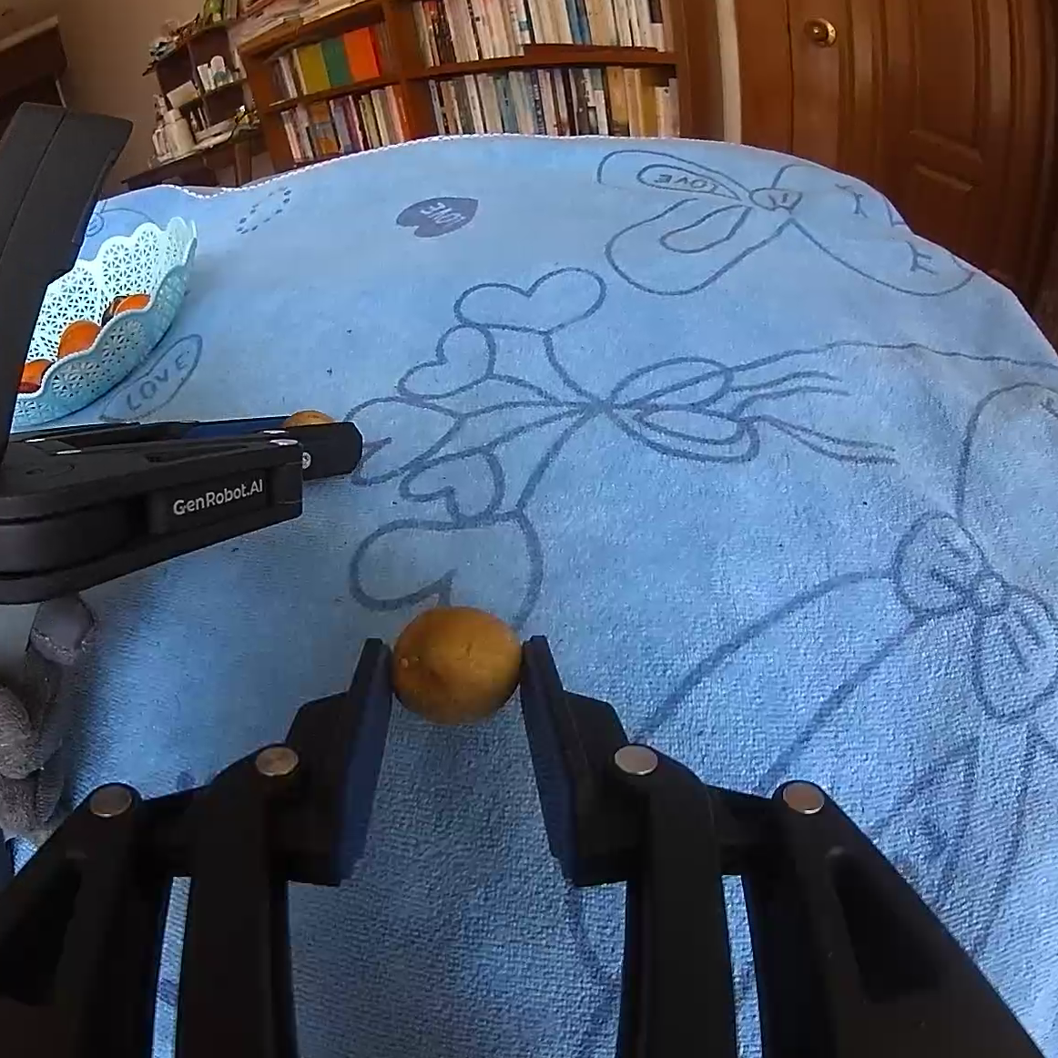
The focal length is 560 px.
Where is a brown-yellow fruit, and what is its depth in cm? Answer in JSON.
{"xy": [458, 660], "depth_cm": 10.7}
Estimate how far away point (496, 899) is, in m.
0.10
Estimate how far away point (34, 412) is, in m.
0.26
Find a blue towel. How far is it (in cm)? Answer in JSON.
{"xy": [676, 405], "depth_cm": 20.2}
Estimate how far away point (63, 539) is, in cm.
7.9
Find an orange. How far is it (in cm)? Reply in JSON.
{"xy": [78, 336], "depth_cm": 30.5}
